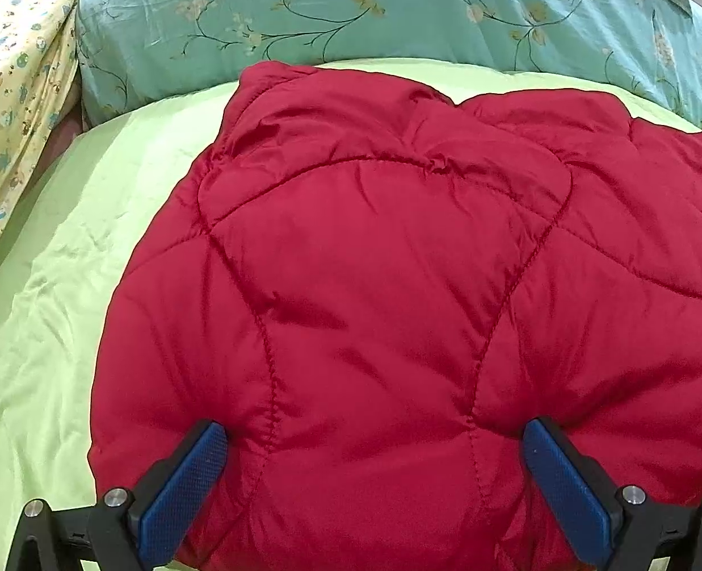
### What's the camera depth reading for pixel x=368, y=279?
The depth of pixel x=368, y=279 is 10.4 centimeters.

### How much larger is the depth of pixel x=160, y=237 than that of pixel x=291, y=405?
The range offset of pixel x=160, y=237 beyond pixel x=291, y=405 is 3.8 centimeters.

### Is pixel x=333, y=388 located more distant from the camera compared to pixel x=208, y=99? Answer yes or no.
no

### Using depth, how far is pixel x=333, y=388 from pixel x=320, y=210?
Between pixel x=333, y=388 and pixel x=320, y=210, the distance is 6.0 centimeters.

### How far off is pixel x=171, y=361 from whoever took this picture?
Looking through the camera, pixel x=171, y=361 is about 10.8 centimeters away.

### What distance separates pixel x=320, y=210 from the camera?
The image puts pixel x=320, y=210 at a depth of 11.9 centimeters.

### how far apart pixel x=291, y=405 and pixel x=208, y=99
Straight-line distance, pixel x=291, y=405 to pixel x=208, y=99: 51.0 centimeters.

